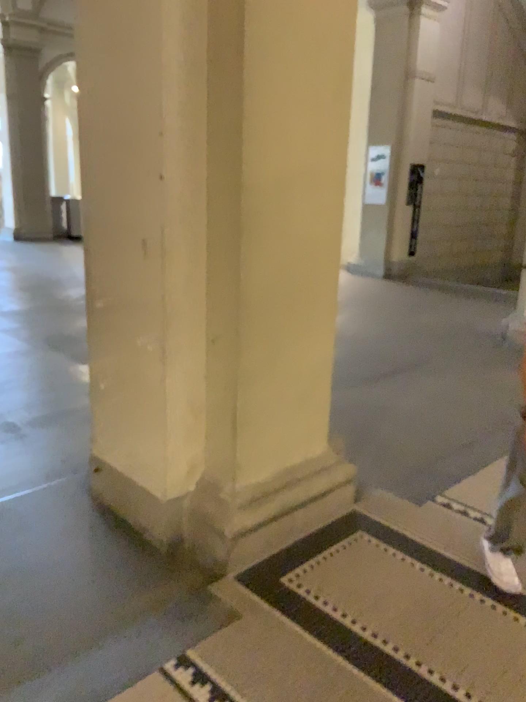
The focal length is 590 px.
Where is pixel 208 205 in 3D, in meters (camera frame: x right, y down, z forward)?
(-0.19, -0.50, 2.06)

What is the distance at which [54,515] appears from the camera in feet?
8.26

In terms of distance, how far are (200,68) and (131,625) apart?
1.82 meters

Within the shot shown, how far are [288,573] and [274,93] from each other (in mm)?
1678

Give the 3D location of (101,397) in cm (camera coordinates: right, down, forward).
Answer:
(-68, 20, 248)

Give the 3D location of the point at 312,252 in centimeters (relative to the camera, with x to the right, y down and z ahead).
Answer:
(18, -37, 225)

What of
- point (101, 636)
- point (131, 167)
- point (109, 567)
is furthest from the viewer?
point (109, 567)

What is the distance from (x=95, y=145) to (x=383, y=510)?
1910 mm

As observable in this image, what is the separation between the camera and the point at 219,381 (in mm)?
2150

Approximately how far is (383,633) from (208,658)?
56cm

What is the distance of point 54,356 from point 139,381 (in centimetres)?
265

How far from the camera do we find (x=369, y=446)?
333 cm

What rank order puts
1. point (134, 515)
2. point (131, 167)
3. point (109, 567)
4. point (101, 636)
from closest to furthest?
point (101, 636), point (131, 167), point (109, 567), point (134, 515)

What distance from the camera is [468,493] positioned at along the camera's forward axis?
271 centimetres

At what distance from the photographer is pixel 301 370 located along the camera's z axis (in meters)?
2.35

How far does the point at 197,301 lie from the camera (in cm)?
217

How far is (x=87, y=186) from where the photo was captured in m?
2.28

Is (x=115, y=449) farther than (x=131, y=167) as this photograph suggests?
Yes

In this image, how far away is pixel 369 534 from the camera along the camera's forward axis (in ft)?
8.00

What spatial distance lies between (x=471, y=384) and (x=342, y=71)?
9.57 feet

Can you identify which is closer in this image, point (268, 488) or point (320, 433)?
point (268, 488)

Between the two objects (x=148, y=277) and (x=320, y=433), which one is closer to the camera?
(x=148, y=277)

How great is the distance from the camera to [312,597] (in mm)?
2041
